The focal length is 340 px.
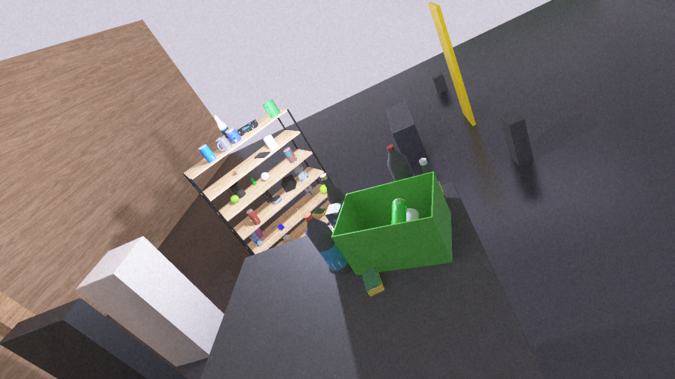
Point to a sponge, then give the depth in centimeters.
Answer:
(372, 281), 124.9 centimeters

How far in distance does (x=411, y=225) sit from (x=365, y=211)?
14.86 inches

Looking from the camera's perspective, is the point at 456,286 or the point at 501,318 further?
the point at 456,286

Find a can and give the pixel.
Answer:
[398,211]

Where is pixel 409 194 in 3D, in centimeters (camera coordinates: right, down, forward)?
(29.0, 2.0, 137.9)

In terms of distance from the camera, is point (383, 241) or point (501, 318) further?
point (383, 241)

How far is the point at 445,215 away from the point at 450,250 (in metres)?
0.135

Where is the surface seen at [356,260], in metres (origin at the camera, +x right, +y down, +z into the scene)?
(0.074, 0.273, 1.312)

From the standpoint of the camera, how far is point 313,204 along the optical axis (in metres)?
2.949

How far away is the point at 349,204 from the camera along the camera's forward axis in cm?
145.1

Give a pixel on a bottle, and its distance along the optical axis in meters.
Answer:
(326, 245), 1.312 meters

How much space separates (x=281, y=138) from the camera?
279.5 centimetres

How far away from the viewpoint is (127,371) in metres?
1.556

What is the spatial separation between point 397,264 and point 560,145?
186.7 cm

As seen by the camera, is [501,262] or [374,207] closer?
[374,207]

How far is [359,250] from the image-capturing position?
1.274 m

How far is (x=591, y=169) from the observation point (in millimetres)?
2117

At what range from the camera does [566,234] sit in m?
1.845

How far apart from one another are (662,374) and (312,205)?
2273 millimetres

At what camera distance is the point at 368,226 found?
1544 mm
